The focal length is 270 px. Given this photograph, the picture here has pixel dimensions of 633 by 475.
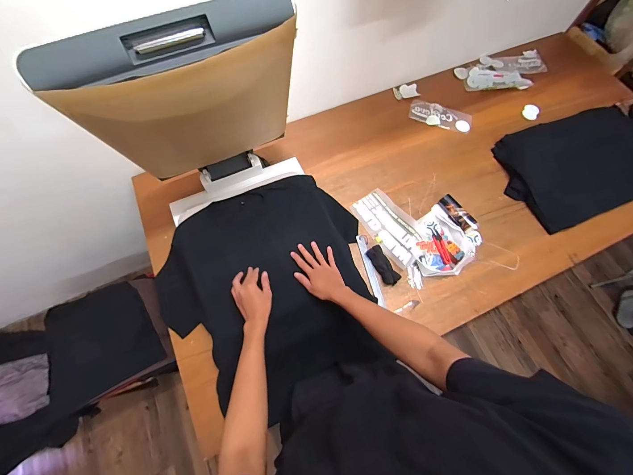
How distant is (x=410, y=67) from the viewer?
1.046 m

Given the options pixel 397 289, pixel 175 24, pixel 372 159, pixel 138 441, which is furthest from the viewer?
pixel 138 441

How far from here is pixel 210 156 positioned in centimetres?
80.0

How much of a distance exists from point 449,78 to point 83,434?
7.798 ft

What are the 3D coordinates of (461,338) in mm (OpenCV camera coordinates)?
(830, 579, 1569)

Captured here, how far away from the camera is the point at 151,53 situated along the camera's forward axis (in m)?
0.423

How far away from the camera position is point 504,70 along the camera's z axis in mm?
1173

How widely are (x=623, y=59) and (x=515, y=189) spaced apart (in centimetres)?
86.4

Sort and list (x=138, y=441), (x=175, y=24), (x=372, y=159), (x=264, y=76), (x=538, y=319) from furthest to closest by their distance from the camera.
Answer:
(x=538, y=319) > (x=138, y=441) > (x=372, y=159) > (x=264, y=76) > (x=175, y=24)

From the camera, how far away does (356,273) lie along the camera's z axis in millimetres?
783

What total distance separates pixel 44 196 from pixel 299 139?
4.951ft

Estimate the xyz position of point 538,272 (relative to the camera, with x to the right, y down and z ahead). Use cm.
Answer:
(72.0, 11.2, 88.8)

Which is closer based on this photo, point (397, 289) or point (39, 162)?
point (397, 289)

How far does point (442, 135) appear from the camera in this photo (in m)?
1.046

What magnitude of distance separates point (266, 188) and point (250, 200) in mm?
59

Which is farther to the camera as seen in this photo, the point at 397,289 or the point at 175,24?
the point at 397,289

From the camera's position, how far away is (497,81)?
3.805ft

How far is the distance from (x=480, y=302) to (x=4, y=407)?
2.154 metres

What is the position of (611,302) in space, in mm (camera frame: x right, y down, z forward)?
(1843, 406, 1711)

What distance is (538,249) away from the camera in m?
0.913

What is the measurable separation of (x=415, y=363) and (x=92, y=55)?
0.705m

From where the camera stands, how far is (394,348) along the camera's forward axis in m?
0.523
